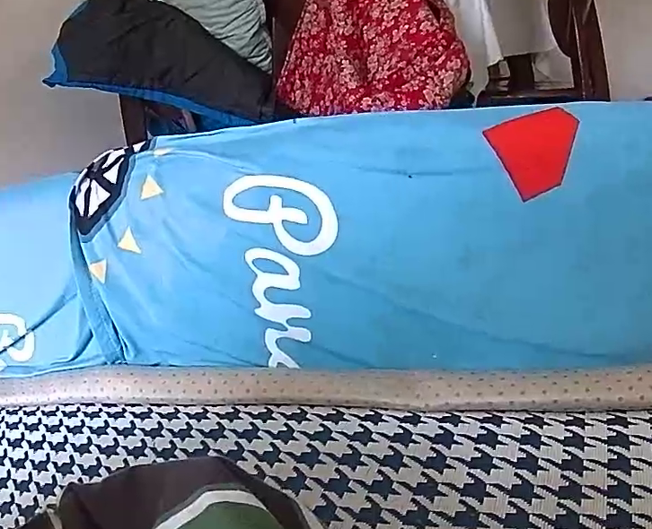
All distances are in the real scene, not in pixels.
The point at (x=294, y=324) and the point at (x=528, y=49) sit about 175.1 cm from each other.
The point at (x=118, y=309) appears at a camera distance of 50.7 cm.
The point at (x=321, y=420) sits 40.7 cm from the camera.
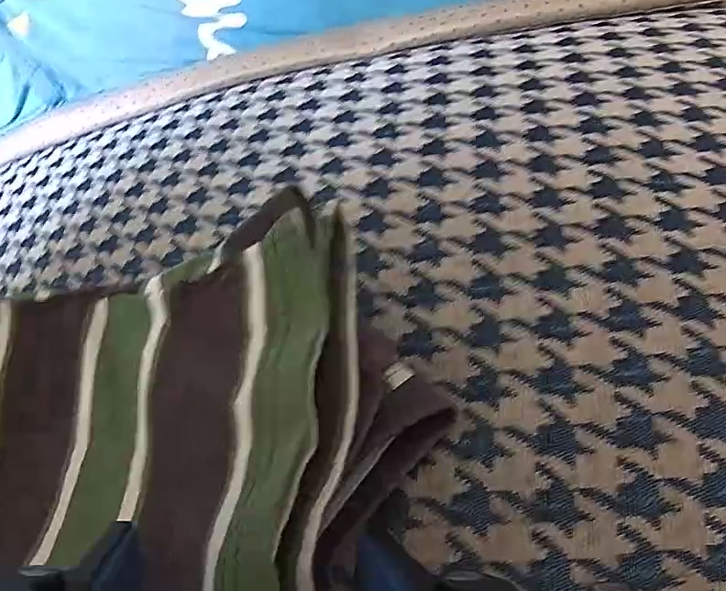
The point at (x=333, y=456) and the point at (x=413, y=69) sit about 25.5 cm from each other.
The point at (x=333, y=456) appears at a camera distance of 19.0 cm.
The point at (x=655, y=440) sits 18.4 cm from the camera.
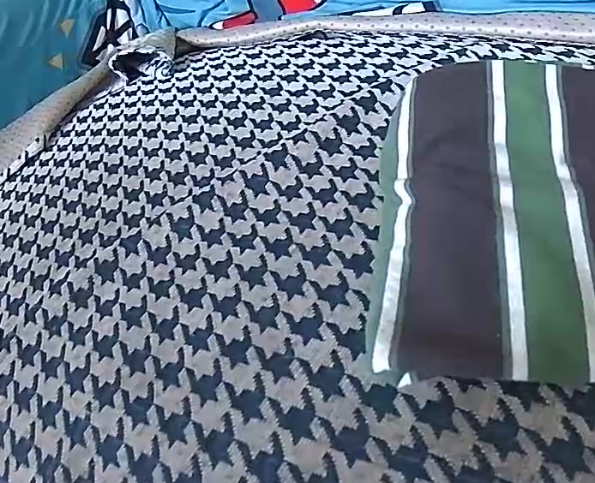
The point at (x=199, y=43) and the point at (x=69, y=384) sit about 43.4 cm from each other.
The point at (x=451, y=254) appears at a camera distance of 25.6 cm.
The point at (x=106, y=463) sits 25.1 cm from the camera.
